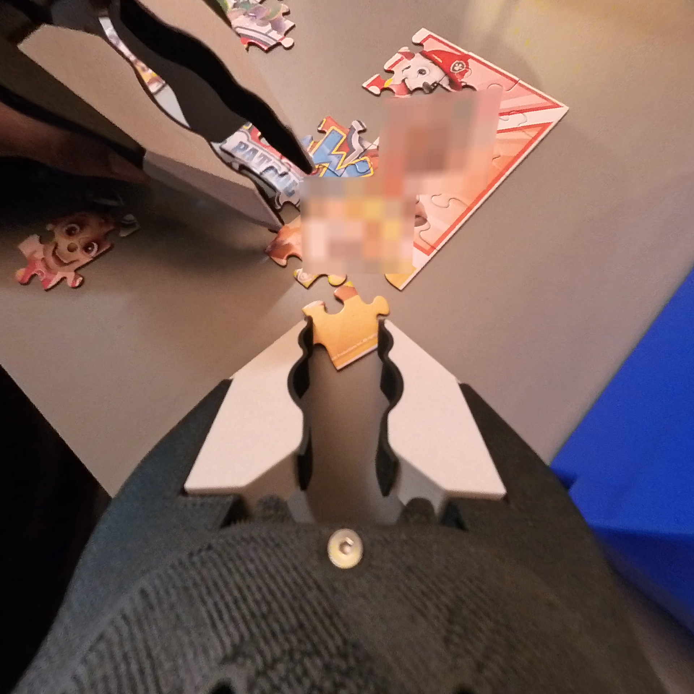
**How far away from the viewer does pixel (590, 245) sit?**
16.2 centimetres

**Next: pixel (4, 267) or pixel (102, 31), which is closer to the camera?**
pixel (102, 31)

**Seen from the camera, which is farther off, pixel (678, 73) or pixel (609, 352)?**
pixel (678, 73)

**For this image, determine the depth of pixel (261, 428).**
7.6 centimetres

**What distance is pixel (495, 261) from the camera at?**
16.4 centimetres

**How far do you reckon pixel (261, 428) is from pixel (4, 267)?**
22.5 centimetres

